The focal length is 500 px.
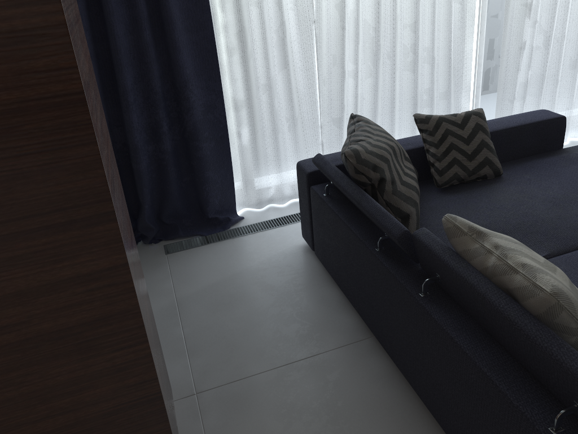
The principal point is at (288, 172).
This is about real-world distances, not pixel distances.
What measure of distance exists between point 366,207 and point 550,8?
7.67 ft

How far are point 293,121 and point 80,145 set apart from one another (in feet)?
6.71

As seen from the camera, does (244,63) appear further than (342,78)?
No

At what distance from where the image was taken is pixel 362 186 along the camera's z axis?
2.11 metres

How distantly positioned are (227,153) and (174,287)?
0.84m

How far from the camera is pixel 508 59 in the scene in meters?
3.39

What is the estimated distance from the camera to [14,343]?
1169mm

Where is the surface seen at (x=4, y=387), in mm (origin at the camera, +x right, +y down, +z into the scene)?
(-686, 519, 1203)

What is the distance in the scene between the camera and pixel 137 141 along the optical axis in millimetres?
2681

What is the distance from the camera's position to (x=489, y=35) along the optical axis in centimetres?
350

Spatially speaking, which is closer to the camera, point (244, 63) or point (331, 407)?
point (331, 407)

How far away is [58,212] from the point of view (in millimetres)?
1091

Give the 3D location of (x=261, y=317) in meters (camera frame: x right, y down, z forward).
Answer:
(-0.12, 0.66, 2.27)

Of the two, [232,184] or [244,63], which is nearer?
[244,63]

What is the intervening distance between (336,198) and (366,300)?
0.49 metres

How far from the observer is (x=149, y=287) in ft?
8.39

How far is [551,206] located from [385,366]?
3.56 feet

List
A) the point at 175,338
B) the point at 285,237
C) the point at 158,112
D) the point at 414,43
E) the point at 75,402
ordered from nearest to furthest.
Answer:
1. the point at 75,402
2. the point at 175,338
3. the point at 158,112
4. the point at 285,237
5. the point at 414,43

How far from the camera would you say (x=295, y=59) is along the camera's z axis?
9.69 feet

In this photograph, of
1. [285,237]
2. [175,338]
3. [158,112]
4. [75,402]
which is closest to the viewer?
[75,402]

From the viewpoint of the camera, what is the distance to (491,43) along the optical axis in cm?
354

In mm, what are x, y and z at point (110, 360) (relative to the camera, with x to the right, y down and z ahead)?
(-455, 478, 1271)

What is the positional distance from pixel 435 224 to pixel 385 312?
0.55 meters
